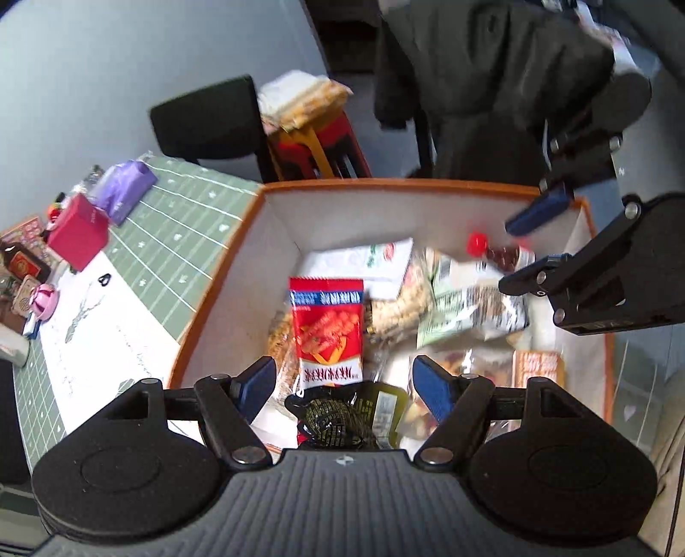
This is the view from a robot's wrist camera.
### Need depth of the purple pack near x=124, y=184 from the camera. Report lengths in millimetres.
574 millimetres

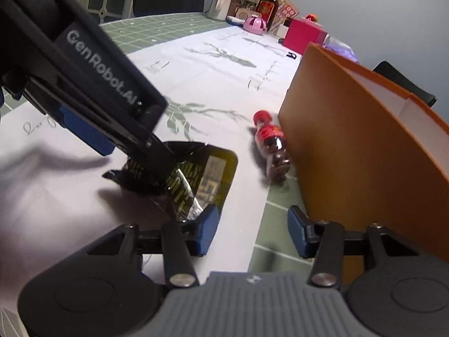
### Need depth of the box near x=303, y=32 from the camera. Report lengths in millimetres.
786 millimetres

